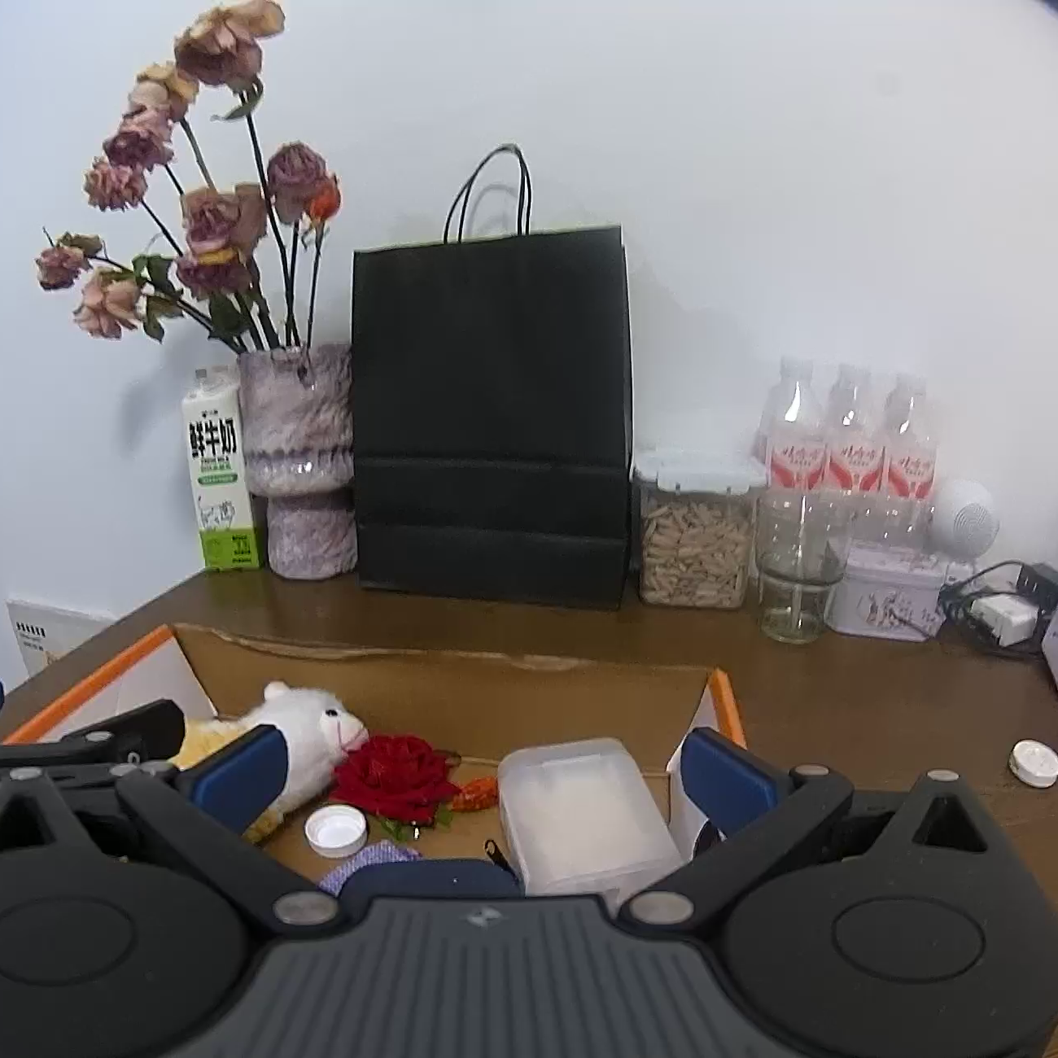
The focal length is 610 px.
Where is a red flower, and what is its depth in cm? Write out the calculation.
Location: (392, 776)
Edge pixels: (344, 761), (455, 793)
Size in pixels = √((455 − 344)² + (793 − 761)²) = 116 px
Actual size ≈ 5.8 cm
Distance from the camera = focal length × actual size ÷ size in pixels = 610 × 5.8 ÷ 116 = 30.5 cm
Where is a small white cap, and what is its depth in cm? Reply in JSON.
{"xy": [338, 828], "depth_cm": 27.4}
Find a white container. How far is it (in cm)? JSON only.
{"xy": [577, 810], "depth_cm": 24.4}
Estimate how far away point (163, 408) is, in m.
0.732
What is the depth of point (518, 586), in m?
0.546
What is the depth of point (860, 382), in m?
0.477
